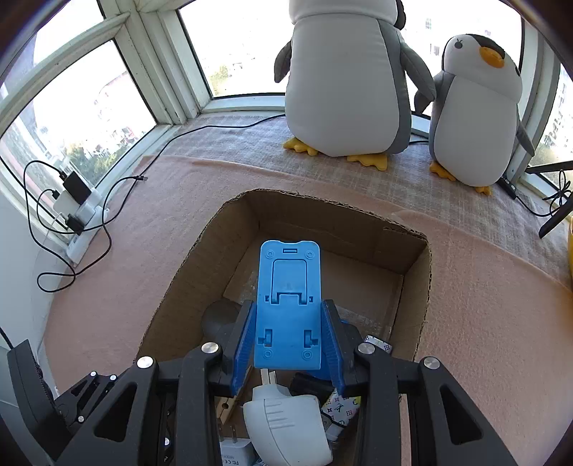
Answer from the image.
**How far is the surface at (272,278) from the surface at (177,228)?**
about 8.0 inches

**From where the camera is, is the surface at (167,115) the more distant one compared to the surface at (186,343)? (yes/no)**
yes

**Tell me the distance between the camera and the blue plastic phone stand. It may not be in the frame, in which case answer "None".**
about 4.9 inches

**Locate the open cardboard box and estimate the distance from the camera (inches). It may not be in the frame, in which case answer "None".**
(415,287), 5.6 inches

